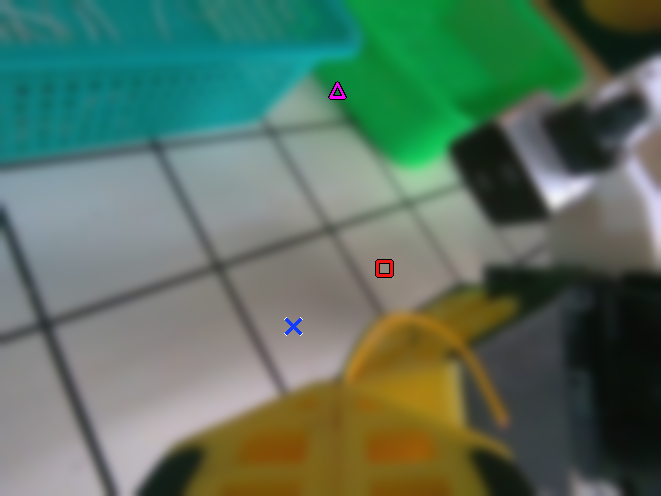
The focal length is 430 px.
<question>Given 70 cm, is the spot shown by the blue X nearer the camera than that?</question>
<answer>yep</answer>
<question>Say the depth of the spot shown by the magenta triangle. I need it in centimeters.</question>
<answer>41.2 cm, roughly.</answer>
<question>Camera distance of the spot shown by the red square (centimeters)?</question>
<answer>It's 34.6 cm away.</answer>
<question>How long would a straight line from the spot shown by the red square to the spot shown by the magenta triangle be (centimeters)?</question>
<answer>About 18.6 cm, straight-line.</answer>
